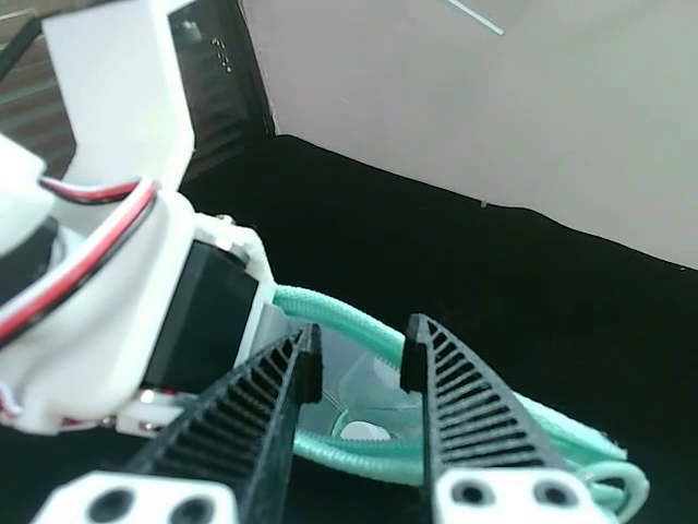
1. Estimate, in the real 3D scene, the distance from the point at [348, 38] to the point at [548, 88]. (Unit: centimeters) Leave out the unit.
22.2
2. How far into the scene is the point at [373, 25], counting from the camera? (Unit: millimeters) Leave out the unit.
496
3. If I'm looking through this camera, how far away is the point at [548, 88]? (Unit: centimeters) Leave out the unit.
42.2
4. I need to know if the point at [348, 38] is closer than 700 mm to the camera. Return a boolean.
true
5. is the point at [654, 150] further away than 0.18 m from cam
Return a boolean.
true
